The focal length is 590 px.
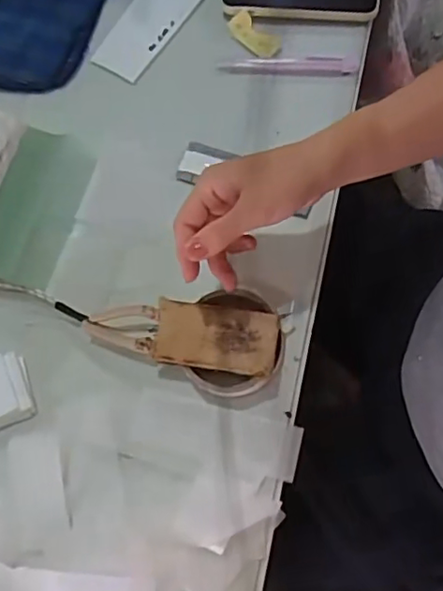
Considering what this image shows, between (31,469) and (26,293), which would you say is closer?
(31,469)

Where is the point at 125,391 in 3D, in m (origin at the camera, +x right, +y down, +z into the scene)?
(-0.081, 0.083, 0.521)

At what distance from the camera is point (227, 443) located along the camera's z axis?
0.50 meters

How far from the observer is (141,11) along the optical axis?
0.62 metres

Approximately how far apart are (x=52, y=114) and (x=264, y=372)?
0.33 m

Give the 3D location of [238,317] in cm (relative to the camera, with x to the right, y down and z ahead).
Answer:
(1.6, 1.8, 49.4)

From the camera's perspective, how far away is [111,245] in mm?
549

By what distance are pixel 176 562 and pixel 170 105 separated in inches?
16.64

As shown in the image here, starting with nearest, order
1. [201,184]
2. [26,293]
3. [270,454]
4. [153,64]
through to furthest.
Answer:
[201,184]
[270,454]
[26,293]
[153,64]

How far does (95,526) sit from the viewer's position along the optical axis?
1.549 ft

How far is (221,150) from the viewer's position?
0.57m

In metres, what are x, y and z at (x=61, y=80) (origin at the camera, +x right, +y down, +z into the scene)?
(-0.164, -0.224, 0.620)

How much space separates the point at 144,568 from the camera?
448 millimetres

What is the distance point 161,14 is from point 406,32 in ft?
1.96

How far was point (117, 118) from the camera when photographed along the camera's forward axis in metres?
0.59

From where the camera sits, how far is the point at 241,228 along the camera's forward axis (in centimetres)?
42.2

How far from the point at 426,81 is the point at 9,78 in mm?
429

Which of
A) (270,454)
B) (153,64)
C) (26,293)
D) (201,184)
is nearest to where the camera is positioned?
(201,184)

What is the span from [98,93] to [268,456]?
391 mm

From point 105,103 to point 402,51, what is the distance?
23.87 inches

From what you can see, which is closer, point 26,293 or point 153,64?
point 26,293

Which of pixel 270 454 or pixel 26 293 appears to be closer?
pixel 270 454

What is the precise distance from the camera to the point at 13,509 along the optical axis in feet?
1.63
